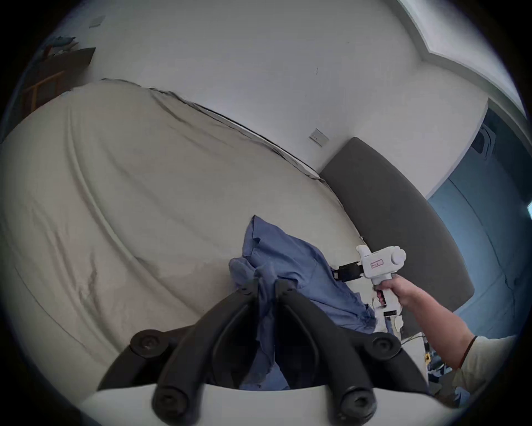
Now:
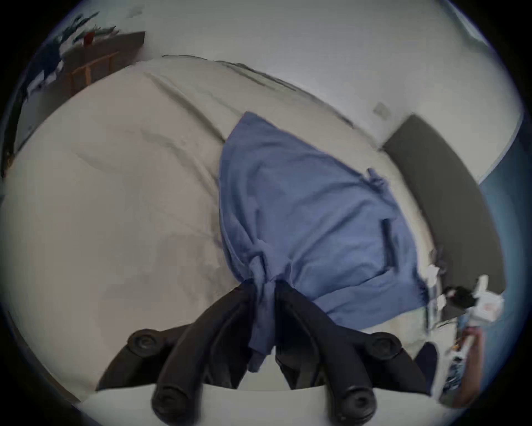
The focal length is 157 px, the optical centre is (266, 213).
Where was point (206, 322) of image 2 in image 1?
on the gripper
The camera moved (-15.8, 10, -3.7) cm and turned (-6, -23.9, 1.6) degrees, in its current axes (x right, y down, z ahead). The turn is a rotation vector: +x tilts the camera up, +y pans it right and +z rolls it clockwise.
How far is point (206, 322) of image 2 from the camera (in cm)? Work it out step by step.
Same point in image 1: it moves with the camera, so can't triangulate
Depth: about 5.8 cm
